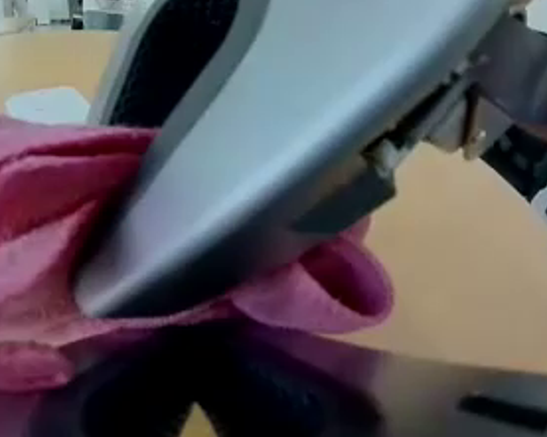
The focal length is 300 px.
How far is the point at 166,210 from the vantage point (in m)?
0.065

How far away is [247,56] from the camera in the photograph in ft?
0.190

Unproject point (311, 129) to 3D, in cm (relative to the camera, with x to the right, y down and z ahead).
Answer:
(0.7, -1.5, 5.1)

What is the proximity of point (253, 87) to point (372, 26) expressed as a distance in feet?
0.083

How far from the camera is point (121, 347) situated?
6.6cm

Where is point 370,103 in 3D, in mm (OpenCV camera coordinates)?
(17, -18, 48)

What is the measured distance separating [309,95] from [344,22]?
0.61 inches

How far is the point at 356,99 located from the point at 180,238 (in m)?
0.044

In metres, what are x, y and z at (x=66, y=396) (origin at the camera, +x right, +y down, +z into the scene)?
(-0.037, 0.036, 0.045)

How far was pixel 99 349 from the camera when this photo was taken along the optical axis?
6.7cm

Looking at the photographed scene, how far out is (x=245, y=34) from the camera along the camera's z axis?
0.059 metres

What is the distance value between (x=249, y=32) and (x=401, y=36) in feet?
0.105

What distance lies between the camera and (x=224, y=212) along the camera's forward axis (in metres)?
0.059

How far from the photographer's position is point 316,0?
0.051 metres

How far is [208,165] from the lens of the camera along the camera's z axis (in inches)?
2.40

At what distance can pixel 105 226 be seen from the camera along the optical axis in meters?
0.073
